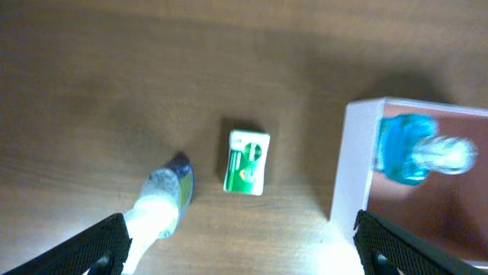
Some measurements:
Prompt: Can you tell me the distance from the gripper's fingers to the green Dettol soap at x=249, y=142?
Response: 26.0 centimeters.

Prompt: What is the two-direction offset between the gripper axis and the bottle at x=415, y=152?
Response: Right by 17.0 centimeters, down by 4.8 centimeters.

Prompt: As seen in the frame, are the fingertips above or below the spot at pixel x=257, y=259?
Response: Above.

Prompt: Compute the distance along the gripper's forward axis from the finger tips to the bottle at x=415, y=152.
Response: 14.2 centimeters.

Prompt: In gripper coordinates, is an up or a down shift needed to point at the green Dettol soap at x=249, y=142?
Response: Down.

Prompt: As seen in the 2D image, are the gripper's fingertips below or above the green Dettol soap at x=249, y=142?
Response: Below.

